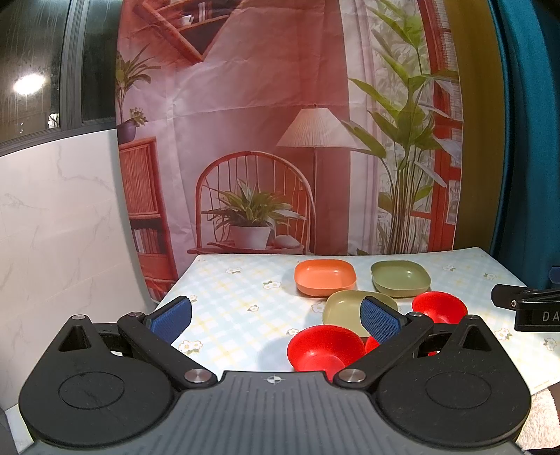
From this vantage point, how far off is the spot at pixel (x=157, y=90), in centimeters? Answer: about 67.5 cm
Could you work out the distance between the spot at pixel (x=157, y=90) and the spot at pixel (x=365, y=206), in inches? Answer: about 29.0 in
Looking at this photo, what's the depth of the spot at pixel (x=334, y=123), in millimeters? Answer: about 660 mm
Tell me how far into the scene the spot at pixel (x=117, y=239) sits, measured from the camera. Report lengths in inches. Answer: about 37.4 in
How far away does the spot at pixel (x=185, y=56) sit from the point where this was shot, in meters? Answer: about 0.622 m
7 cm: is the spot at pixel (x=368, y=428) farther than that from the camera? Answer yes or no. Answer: no
